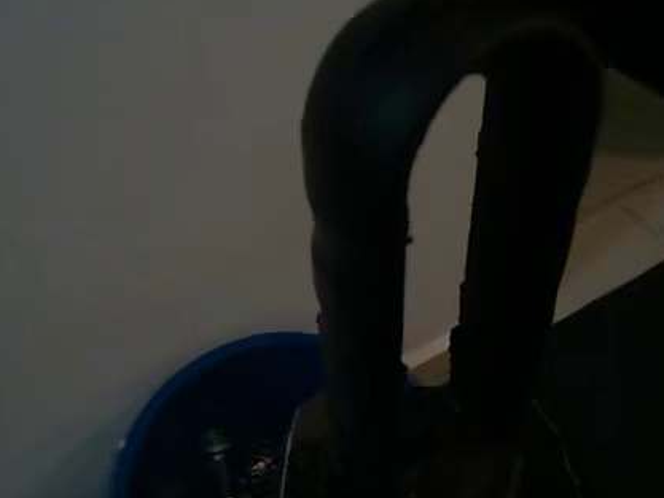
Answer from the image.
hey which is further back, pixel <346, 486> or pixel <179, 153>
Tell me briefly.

Pixel <179, 153>.

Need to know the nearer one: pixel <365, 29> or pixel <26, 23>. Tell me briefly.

Pretty sure it's pixel <365, 29>.

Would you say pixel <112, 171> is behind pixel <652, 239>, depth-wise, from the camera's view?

No

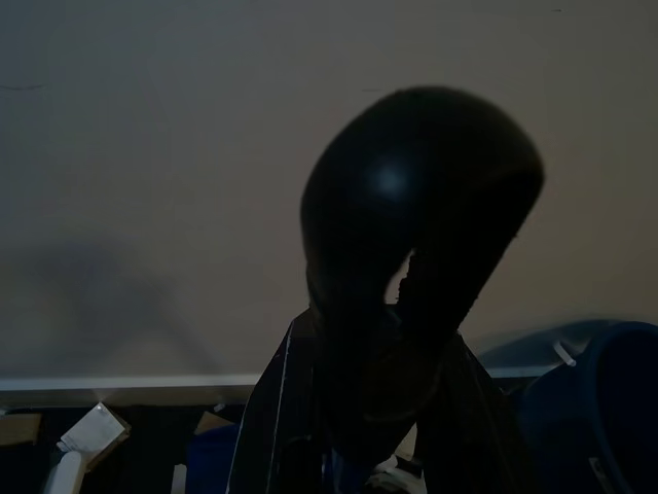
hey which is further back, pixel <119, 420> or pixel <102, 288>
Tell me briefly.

Pixel <119, 420>.

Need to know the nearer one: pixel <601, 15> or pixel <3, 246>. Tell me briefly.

Pretty sure it's pixel <601, 15>.

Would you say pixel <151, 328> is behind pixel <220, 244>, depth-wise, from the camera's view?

Yes

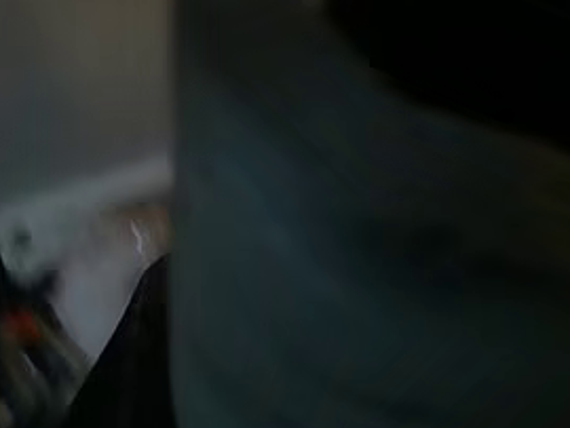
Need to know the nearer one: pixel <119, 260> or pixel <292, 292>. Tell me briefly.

Pretty sure it's pixel <292, 292>.

